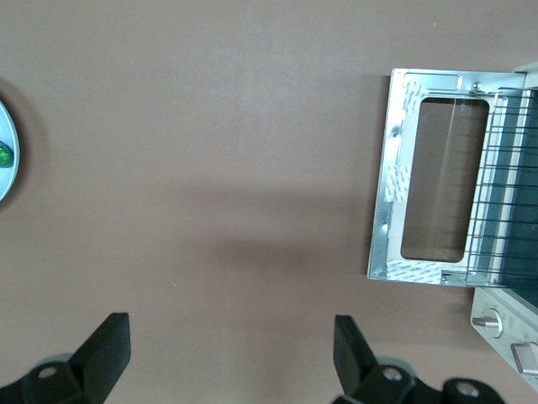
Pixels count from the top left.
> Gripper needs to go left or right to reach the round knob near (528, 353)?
right
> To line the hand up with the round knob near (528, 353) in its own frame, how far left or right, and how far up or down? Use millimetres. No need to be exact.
301 millimetres to the right / 147 millimetres down
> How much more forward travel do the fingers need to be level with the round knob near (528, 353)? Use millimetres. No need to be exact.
206 millimetres
